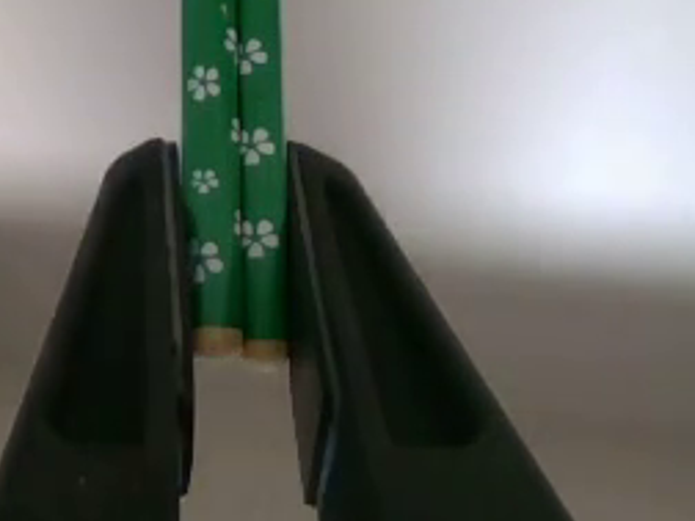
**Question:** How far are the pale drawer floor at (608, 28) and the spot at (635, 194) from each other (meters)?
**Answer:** About 0.057 meters

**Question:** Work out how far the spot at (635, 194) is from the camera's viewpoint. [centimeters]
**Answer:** About 32.0 centimeters

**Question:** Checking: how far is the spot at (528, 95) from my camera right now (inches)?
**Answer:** About 12.0 inches

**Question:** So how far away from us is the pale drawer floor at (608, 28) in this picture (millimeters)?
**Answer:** About 296 millimeters

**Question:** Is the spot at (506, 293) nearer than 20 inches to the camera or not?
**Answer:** Yes

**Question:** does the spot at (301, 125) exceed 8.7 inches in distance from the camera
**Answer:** Yes

